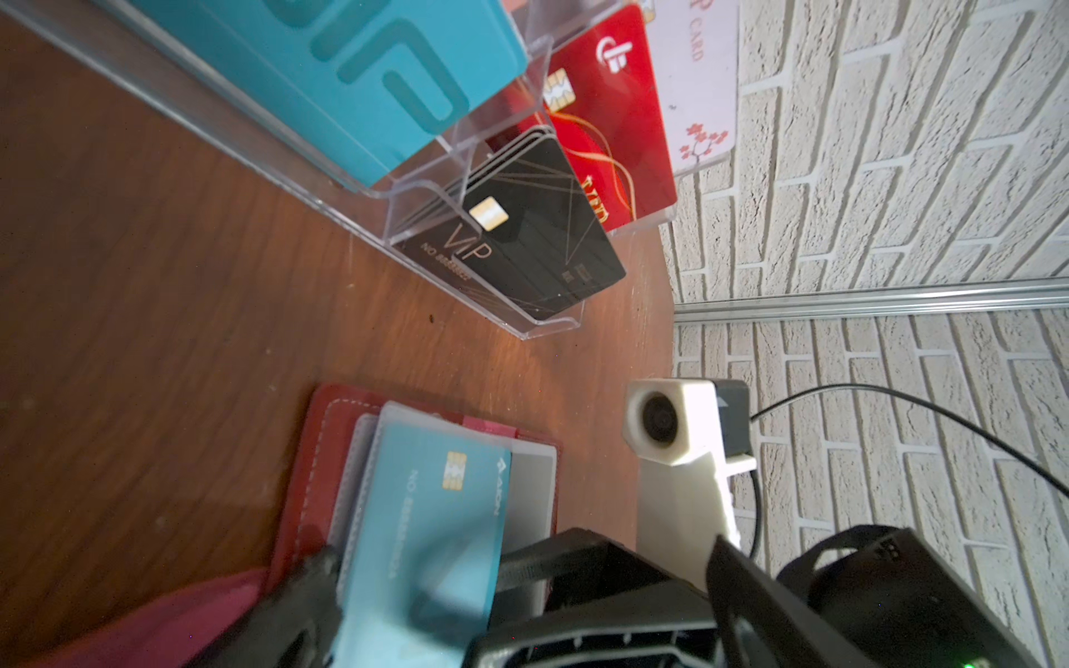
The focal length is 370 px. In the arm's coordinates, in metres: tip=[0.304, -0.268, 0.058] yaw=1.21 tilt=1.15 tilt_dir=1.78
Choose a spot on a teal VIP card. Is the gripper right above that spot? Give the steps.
Teal VIP card: pixel (369, 73)
Spot straight below the gripper: (413, 535)
Error right in the picture ≈ -0.031 m
Error up in the picture ≈ 0.106 m
Picture right, in the arm's axes = (cos(yaw), sin(yaw)) = (cos(1.21), sin(1.21)) = (0.353, 0.936)
Picture up, in the arm's axes = (-sin(yaw), cos(yaw)) = (-0.936, 0.353)
Move = error right × picture right + error up × picture up = -0.031 × (0.353, 0.936) + 0.106 × (-0.936, 0.353) = (-0.110, 0.008) m
Goal = tip + move = (0.304, -0.268) + (-0.110, 0.008) = (0.194, -0.260) m
Length of the move = √((-0.110)² + 0.008²) = 0.110 m
Lined up (within 0.02 m)? 0.110 ≥ 0.02, so no
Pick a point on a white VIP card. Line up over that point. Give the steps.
White VIP card: pixel (692, 29)
Spot straight below the gripper: (413, 535)
Error right in the picture ≈ 0.046 m
Error up in the picture ≈ 0.150 m
Picture right, in the arm's axes = (cos(yaw), sin(yaw)) = (cos(1.21), sin(1.21)) = (0.353, 0.936)
Picture up, in the arm's axes = (-sin(yaw), cos(yaw)) = (-0.936, 0.353)
Move = error right × picture right + error up × picture up = 0.046 × (0.353, 0.936) + 0.150 × (-0.936, 0.353) = (-0.124, 0.096) m
Goal = tip + move = (0.304, -0.268) + (-0.124, 0.096) = (0.180, -0.172) m
Length of the move = √((-0.124)² + 0.096²) = 0.157 m
Already lined up (within 0.02 m)? 0.157 ≥ 0.02, so no
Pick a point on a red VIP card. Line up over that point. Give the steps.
Red VIP card: pixel (599, 96)
Spot straight below the gripper: (413, 535)
Error right in the picture ≈ 0.027 m
Error up in the picture ≈ 0.126 m
Picture right, in the arm's axes = (cos(yaw), sin(yaw)) = (cos(1.21), sin(1.21)) = (0.353, 0.936)
Picture up, in the arm's axes = (-sin(yaw), cos(yaw)) = (-0.936, 0.353)
Move = error right × picture right + error up × picture up = 0.027 × (0.353, 0.936) + 0.126 × (-0.936, 0.353) = (-0.108, 0.070) m
Goal = tip + move = (0.304, -0.268) + (-0.108, 0.070) = (0.196, -0.198) m
Length of the move = √((-0.108)² + 0.070²) = 0.129 m
Already lined up (within 0.02 m)? 0.129 ≥ 0.02, so no
